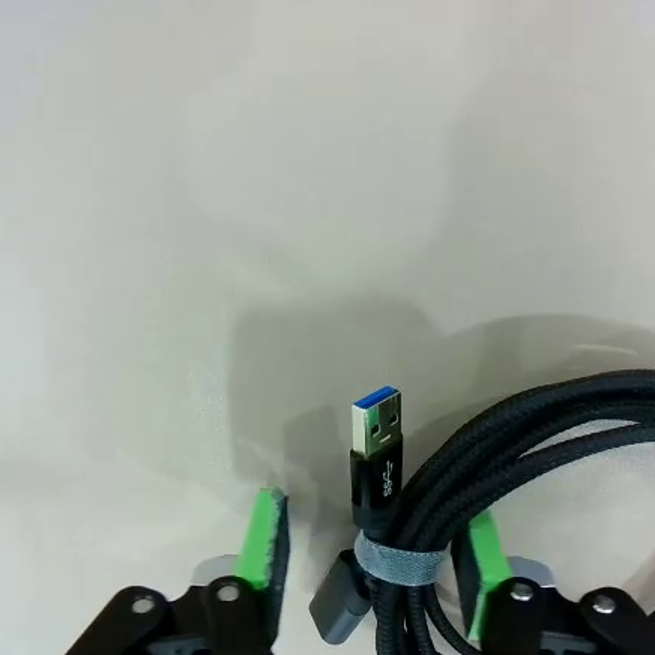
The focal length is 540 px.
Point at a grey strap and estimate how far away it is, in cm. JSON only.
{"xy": [394, 564], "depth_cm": 13.0}
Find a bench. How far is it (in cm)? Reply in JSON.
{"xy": [101, 226], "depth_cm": 12.9}
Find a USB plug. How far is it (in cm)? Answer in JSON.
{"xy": [379, 436], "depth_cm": 12.1}
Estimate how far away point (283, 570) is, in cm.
12.4
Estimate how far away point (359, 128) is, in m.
0.118
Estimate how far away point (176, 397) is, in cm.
14.8
